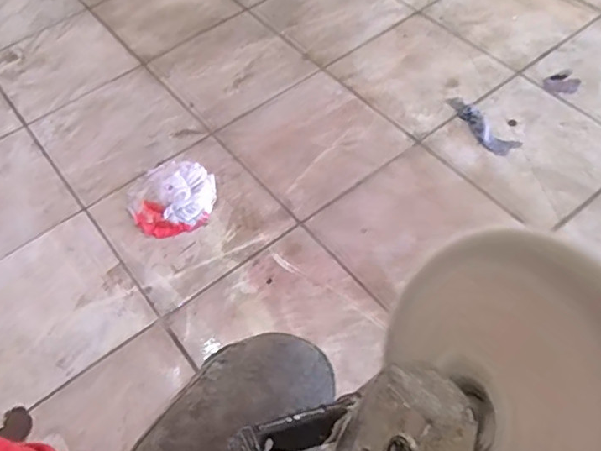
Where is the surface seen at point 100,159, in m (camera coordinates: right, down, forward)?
(-0.409, -0.134, 1.116)

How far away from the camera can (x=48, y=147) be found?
114.0 centimetres

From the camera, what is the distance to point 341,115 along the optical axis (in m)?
1.152

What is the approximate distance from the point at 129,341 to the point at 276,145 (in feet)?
1.557

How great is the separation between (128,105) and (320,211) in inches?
19.32

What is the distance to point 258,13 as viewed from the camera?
135.6 centimetres

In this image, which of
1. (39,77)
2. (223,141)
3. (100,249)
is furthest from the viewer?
(39,77)

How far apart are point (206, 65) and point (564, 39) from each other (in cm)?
79.5

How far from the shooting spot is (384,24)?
129.9 cm

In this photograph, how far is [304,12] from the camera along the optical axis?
135.2 centimetres

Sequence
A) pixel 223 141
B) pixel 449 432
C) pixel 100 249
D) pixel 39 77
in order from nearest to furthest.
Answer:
pixel 449 432 → pixel 100 249 → pixel 223 141 → pixel 39 77

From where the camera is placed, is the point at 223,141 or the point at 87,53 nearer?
the point at 223,141

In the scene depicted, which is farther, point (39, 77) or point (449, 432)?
point (39, 77)

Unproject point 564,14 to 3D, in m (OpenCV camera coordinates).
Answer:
(0.602, -0.482, 1.280)

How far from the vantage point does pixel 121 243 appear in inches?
39.21

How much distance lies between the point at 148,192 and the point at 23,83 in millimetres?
488

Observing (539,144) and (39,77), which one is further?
(39,77)

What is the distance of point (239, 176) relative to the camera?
1.080 meters

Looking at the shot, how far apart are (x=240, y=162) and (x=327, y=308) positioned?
14.25 inches

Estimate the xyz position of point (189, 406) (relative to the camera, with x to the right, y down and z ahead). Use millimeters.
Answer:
(-109, 178, 541)

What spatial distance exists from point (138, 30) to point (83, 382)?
877mm

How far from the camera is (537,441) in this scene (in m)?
0.341

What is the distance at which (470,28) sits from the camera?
1.280 metres
